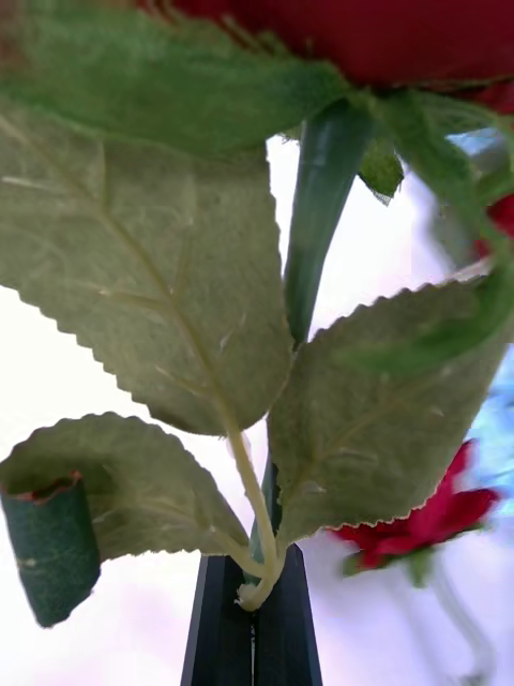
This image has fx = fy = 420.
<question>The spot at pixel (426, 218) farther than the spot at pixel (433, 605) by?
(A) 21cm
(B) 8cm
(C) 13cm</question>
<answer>B</answer>
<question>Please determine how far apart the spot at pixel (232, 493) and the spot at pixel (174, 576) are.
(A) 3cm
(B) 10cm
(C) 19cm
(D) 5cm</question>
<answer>D</answer>
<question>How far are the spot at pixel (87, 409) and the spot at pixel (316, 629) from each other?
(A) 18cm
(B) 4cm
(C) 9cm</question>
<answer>A</answer>
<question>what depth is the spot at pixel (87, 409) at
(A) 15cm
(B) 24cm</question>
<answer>B</answer>
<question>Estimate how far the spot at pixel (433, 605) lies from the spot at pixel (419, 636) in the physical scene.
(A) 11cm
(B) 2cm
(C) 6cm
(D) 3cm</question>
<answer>B</answer>
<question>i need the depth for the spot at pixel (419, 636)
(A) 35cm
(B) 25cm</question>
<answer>B</answer>
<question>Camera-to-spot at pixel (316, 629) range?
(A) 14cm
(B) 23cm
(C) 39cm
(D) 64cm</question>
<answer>B</answer>
